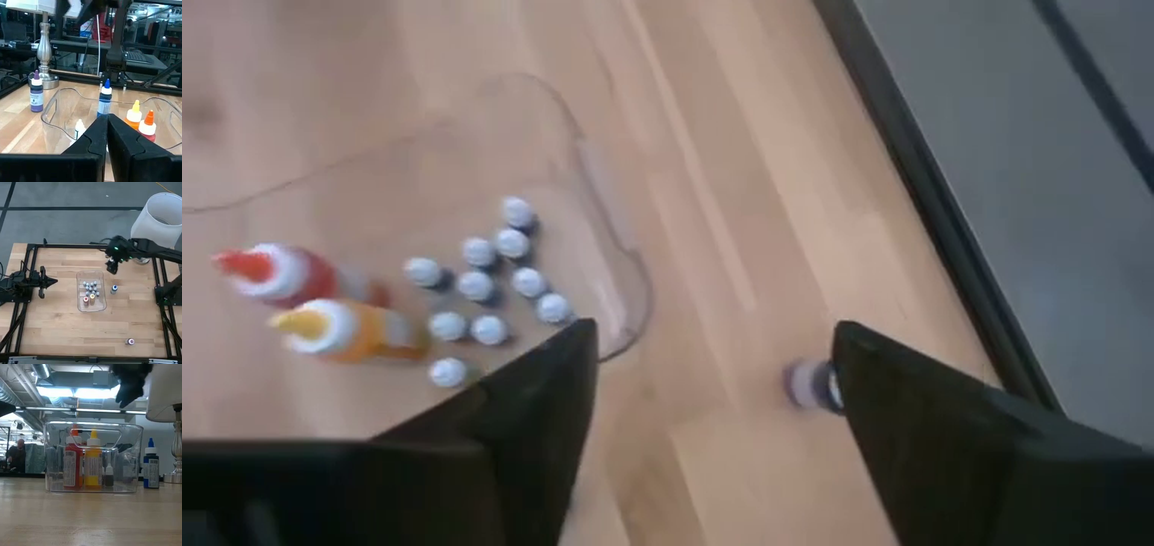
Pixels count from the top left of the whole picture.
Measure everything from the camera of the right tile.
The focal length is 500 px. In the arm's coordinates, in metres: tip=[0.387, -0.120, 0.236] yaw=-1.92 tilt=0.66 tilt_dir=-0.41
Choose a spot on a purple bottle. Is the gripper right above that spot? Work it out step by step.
Purple bottle: pixel (811, 384)
Spot straight below the gripper: (667, 404)
Gap right in the picture: about 0.091 m
Gap up in the picture: about 0.012 m
Picture right, in the arm's axes = (cos(yaw), sin(yaw)) = (cos(-1.92), sin(-1.92)) = (-0.342, -0.940)
Picture up, in the arm's axes = (-sin(yaw), cos(yaw)) = (0.940, -0.342)
Move = gap right * picture right + gap up * picture up = 0.091 * (-0.342, -0.940) + 0.012 * (0.940, -0.342) = (-0.020, -0.090) m
New position = tip + move = (0.387, -0.120) + (-0.020, -0.090) = (0.367, -0.210) m
Distance to move = sqrt((-0.020)^2 + (-0.090)^2) = 0.092 m
Lined up (within 0.02 m)? 0.092 >= 0.02, so no
